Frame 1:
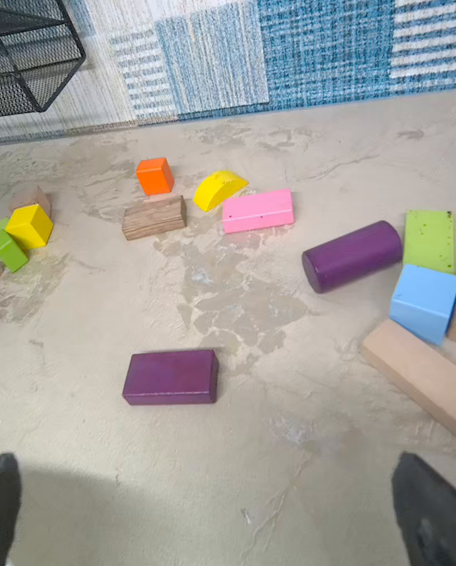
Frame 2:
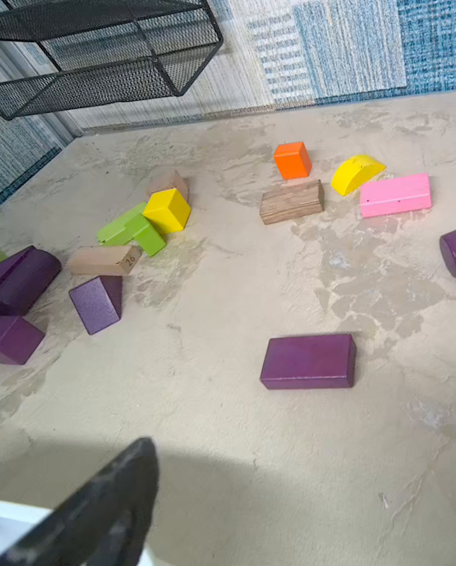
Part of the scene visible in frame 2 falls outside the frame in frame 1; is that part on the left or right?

left

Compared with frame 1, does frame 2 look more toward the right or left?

left

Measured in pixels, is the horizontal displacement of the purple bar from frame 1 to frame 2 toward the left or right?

right

